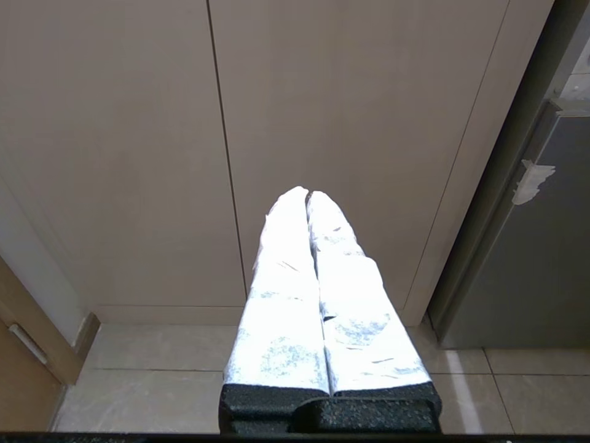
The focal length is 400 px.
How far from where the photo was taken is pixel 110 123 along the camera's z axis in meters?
0.742

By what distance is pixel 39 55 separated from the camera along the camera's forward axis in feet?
2.112

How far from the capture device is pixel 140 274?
107.0cm

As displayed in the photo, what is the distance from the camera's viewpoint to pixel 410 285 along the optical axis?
1109mm

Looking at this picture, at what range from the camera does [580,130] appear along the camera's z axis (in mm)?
669

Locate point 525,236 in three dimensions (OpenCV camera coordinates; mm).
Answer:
(469, 31, 844)

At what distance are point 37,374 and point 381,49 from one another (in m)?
1.061

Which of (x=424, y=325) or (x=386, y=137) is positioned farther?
(x=424, y=325)

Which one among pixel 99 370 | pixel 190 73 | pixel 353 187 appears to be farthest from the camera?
pixel 99 370

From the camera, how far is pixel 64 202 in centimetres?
87.4

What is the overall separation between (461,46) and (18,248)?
38.32 inches

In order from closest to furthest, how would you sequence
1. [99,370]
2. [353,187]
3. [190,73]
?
[190,73] < [353,187] < [99,370]

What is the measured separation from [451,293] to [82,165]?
0.929 m

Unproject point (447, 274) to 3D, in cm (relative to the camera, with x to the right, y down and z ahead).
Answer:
(39.6, 13.8, 107.2)

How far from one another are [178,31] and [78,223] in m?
0.539

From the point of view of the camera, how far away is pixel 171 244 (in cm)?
98.9

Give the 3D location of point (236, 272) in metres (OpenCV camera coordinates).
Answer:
(-0.159, 0.137, 1.077)

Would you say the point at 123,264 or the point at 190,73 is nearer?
the point at 190,73

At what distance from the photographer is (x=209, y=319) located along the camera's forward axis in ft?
4.055

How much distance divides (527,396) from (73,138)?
128.6 cm

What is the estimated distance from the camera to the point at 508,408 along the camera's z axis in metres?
1.089

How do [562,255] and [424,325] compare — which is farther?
[424,325]

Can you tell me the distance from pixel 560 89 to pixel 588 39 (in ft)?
0.258
